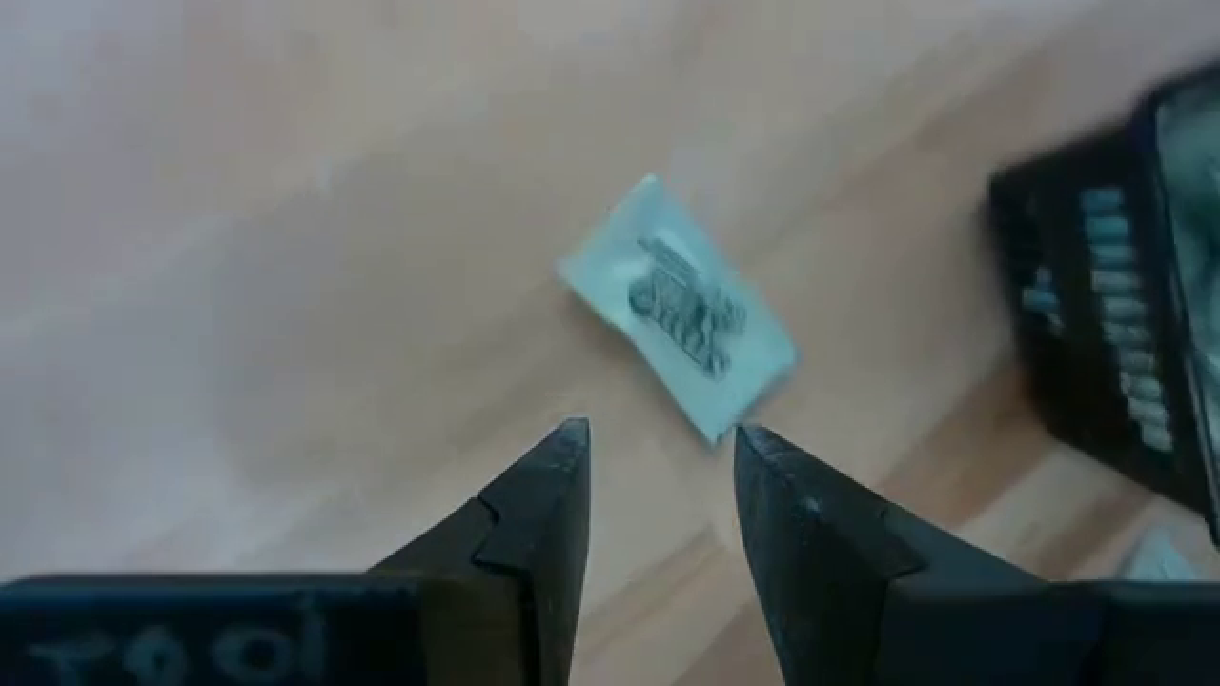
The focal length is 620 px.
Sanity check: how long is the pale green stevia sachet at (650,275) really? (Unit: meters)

0.061 m

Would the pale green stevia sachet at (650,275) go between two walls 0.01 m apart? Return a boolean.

false

